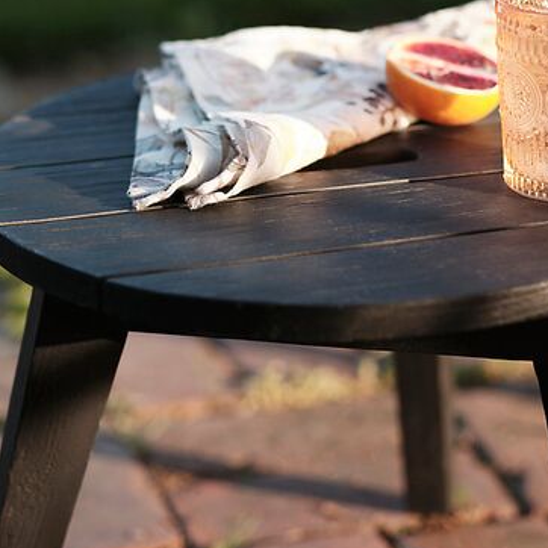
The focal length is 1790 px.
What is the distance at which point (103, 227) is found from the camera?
170 centimetres

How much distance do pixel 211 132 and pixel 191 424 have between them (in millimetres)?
1043

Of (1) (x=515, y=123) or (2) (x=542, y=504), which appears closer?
(1) (x=515, y=123)

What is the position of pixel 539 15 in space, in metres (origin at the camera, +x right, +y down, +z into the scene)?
(0.25, -0.24, 1.69)

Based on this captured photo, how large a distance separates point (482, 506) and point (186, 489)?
0.42 meters

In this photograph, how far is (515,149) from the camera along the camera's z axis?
175cm

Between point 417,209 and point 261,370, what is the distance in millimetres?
1221

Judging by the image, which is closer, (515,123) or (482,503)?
(515,123)

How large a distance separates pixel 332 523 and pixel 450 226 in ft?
2.82

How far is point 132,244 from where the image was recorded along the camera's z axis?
1651mm

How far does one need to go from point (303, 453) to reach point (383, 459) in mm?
120

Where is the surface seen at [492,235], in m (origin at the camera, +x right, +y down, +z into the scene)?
(0.20, -0.04, 1.66)

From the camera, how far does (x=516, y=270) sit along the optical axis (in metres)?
1.57

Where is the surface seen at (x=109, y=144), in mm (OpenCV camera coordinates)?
(-177, -139, 1943)

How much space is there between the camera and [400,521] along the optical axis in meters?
2.44

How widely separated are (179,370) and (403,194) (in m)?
1.21

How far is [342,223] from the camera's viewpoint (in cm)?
170

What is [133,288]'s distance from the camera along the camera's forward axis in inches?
61.0

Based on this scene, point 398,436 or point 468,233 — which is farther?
point 398,436

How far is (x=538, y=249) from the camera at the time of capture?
161 cm

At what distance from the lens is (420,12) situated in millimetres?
4490

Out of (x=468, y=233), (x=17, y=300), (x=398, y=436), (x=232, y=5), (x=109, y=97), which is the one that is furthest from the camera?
(x=232, y=5)

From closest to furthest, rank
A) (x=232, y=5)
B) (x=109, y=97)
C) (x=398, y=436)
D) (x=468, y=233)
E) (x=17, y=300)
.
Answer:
(x=468, y=233), (x=109, y=97), (x=398, y=436), (x=17, y=300), (x=232, y=5)
